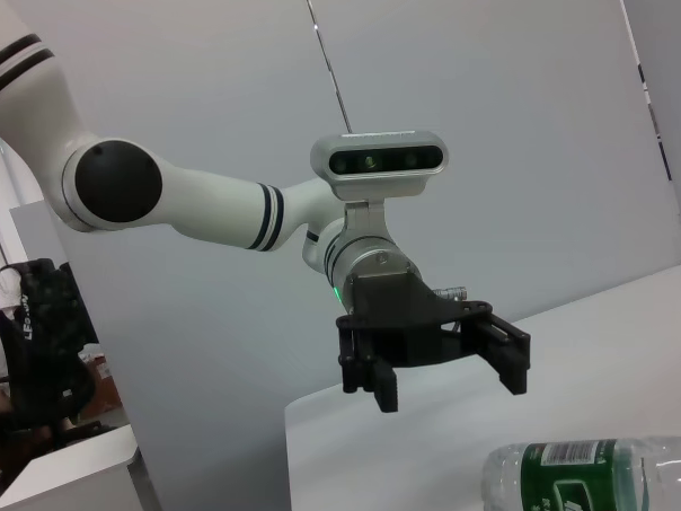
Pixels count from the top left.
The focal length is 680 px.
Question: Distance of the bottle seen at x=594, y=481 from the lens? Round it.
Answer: 37 cm.

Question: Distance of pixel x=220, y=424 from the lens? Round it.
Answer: 94 cm.

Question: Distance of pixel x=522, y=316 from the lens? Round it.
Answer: 95 cm.

